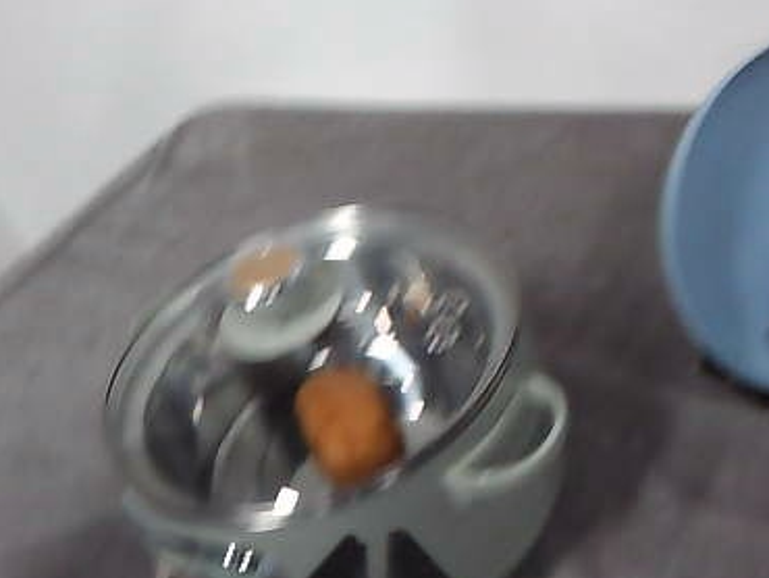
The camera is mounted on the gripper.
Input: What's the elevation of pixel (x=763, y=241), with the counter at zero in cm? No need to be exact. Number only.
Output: 9
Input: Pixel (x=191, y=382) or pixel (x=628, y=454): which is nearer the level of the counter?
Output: pixel (x=628, y=454)
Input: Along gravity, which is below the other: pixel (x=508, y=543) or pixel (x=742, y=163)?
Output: pixel (x=508, y=543)
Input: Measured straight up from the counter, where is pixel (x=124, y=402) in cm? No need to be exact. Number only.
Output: 13
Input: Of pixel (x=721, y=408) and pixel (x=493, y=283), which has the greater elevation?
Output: pixel (x=493, y=283)
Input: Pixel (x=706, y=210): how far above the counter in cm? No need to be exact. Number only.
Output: 13
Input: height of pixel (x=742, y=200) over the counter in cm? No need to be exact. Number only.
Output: 12
